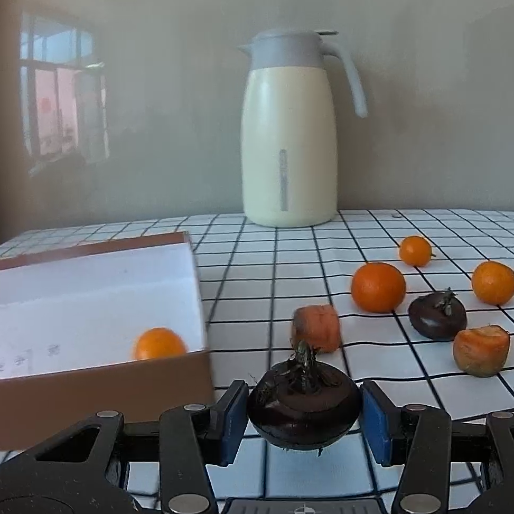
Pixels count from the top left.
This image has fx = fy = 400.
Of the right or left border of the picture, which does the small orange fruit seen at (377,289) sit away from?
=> left
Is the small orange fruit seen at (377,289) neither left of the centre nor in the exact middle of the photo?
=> yes
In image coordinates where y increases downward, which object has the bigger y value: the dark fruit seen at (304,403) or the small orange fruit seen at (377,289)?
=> the dark fruit
